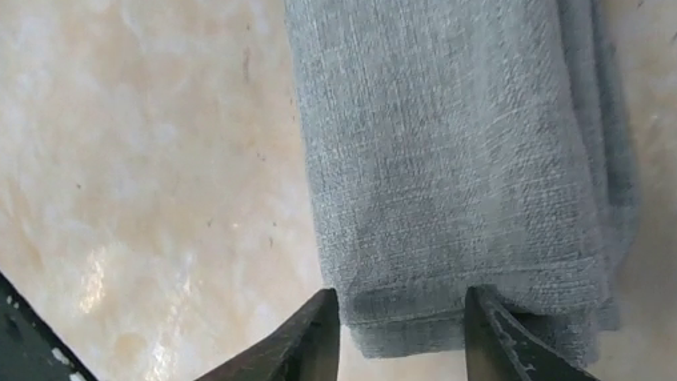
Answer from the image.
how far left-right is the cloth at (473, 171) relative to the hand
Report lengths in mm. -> 18 mm right
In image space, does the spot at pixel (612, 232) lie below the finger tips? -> no
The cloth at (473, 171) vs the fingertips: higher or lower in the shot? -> higher
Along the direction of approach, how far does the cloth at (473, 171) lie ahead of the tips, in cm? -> 2.1 cm
